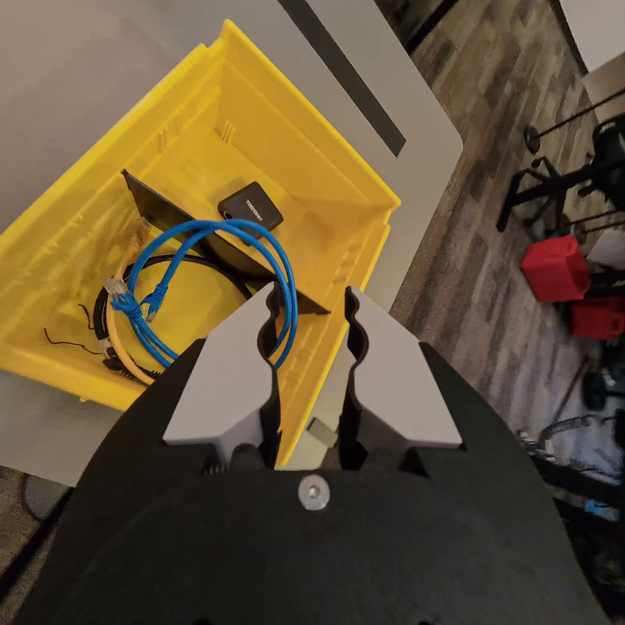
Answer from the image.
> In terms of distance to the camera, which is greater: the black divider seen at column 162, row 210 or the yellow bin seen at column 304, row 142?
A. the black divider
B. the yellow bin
B.
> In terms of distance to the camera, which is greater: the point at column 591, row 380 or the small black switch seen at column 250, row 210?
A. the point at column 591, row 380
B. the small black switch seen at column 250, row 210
A.
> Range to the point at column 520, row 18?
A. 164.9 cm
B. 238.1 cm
B.
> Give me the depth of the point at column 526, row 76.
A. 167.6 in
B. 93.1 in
B.
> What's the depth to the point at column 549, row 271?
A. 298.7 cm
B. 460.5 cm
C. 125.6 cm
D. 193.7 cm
D.
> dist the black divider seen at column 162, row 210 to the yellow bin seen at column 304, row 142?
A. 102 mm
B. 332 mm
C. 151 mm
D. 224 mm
C.
